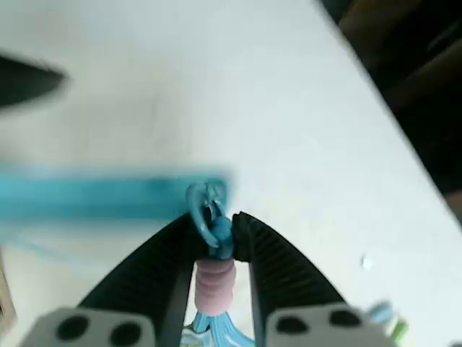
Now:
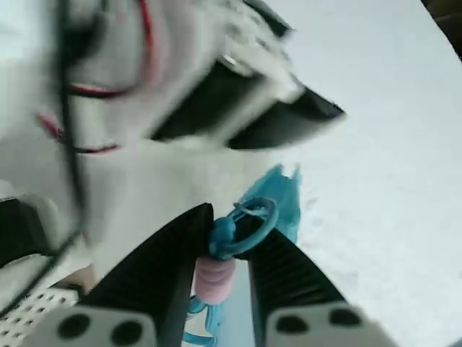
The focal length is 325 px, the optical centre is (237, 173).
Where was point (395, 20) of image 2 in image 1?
[308, 22]
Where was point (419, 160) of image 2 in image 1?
[327, 157]
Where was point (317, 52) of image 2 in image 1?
[233, 56]
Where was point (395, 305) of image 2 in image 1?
hidden
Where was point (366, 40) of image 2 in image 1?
[280, 43]
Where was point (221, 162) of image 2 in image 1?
[138, 170]
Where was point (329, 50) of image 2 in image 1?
[245, 54]
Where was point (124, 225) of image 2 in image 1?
[38, 240]
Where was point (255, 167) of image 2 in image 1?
[172, 173]
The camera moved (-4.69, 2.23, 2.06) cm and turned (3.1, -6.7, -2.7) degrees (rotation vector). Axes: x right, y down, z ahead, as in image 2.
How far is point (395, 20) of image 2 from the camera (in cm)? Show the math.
Same point in image 1: (308, 22)
Lens distortion: small
Corrected for the turn = (308, 22) rotated by (-3.1, 6.7, 2.7) degrees = (354, 43)
Parallax in x = 354 - 395 = -41 px
Pixels from centre = 354 - 237 = 117 px
Depth = (focal length * move right - pixels from centre * move ahead) / parallax = (325 * (-4.69) - 117 * 2.06) / (-41) = (-1524.25 - 241.02) / (-41) = -1765.27 / (-41) = 43.1 cm
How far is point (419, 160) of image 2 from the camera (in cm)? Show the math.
Same point in image 1: (327, 157)
Lens distortion: small
Corrected for the turn = (327, 157) rotated by (-3.1, 6.7, 2.7) degrees = (370, 180)
Parallax in x = 370 - 419 = -49 px
Pixels from centre = 370 - 237 = 133 px
Depth = (focal length * move right - pixels from centre * move ahead) / parallax = (325 * (-4.69) - 133 * 2.06) / (-49) = (-1524.25 - 273.98) / (-49) = -1798.23 / (-49) = 36.7 cm
